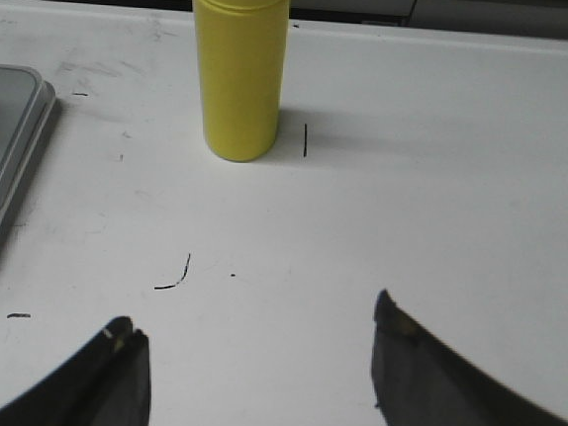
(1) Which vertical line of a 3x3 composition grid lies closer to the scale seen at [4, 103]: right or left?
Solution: left
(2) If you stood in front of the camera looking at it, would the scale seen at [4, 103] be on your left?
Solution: no
